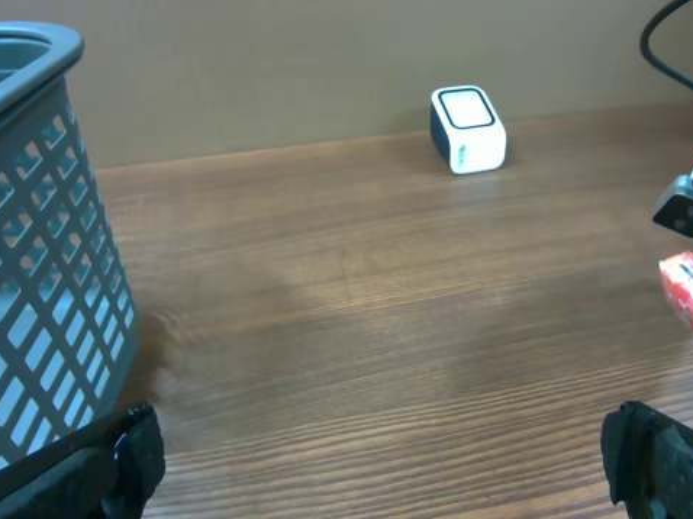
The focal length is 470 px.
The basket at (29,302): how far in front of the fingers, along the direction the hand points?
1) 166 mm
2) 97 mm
1)
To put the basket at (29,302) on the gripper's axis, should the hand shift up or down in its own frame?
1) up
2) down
2)
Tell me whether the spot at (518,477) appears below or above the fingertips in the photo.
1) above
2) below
2)
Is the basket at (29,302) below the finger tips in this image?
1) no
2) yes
1)
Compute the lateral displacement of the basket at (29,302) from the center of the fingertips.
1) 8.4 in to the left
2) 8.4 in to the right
1)
